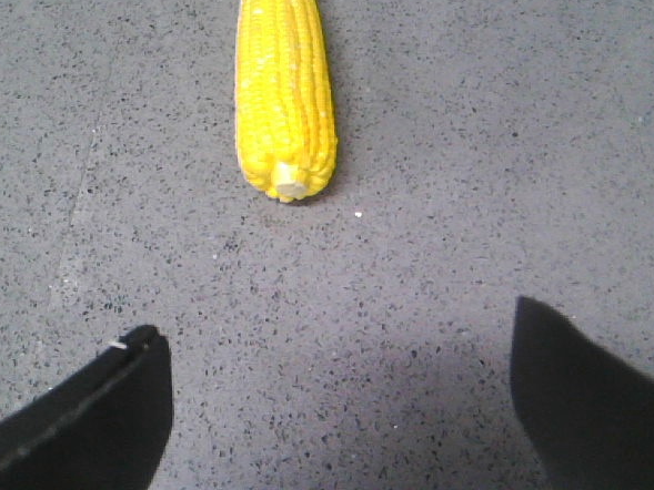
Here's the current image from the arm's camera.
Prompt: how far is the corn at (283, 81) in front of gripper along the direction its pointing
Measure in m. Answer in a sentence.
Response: Moving straight along its axis, the tool tip reaches the level of the corn at (283, 81) after 0.175m.

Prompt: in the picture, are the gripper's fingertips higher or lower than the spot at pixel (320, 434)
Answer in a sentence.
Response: The gripper's fingertips are higher in the picture.

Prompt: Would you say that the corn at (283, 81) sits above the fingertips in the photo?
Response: Yes.

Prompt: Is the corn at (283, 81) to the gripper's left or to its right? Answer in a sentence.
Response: With respect to the fingers, the corn at (283, 81) is located on the left.

